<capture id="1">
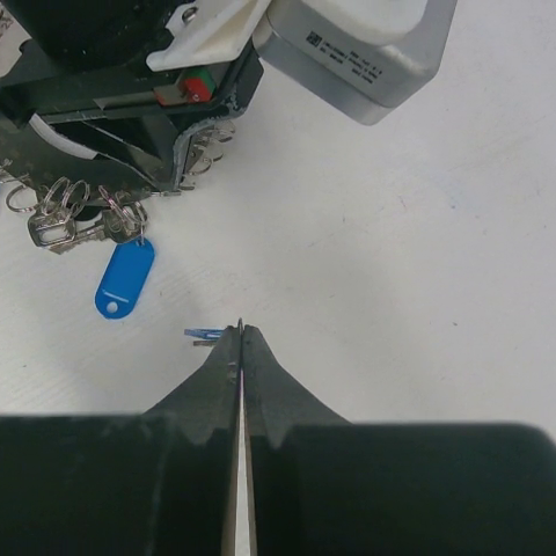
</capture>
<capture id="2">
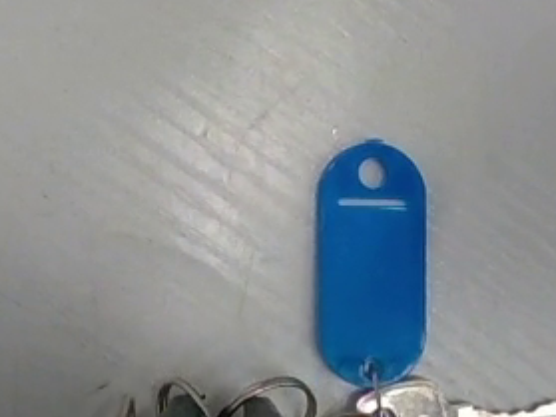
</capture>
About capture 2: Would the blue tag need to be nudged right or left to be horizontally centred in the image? left
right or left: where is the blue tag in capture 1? left
